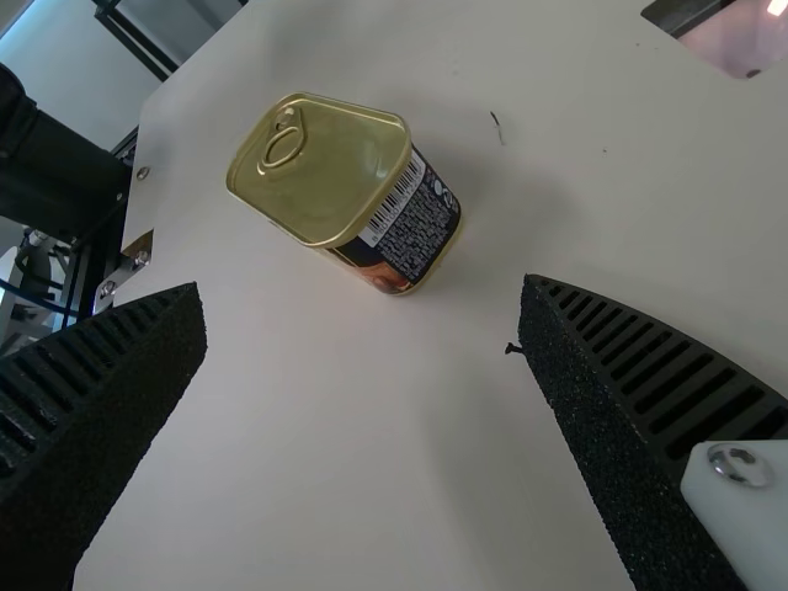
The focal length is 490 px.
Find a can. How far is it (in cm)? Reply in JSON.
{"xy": [333, 169], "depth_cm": 18.7}
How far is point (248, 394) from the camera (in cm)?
23.0
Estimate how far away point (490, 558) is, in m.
0.141
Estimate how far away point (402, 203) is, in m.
0.172
